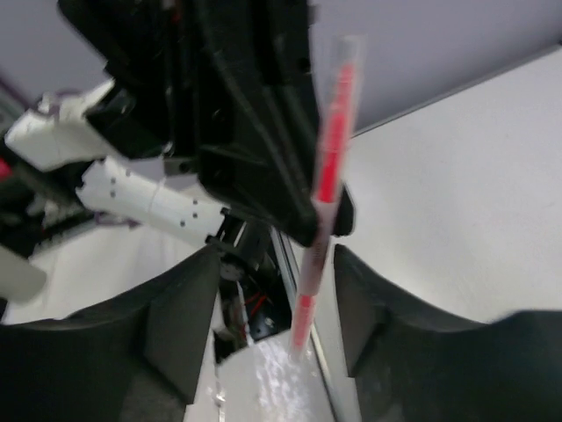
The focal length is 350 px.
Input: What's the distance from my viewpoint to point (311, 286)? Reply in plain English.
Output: Point (311, 286) has a depth from the camera of 0.144 m.
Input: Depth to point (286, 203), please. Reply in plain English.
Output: The image puts point (286, 203) at a depth of 0.133 m.
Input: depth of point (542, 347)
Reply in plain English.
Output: The depth of point (542, 347) is 0.032 m.
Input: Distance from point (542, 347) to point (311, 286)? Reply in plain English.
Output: The vector from point (311, 286) to point (542, 347) has a length of 0.115 m.
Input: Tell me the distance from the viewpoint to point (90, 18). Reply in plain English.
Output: The depth of point (90, 18) is 0.200 m.
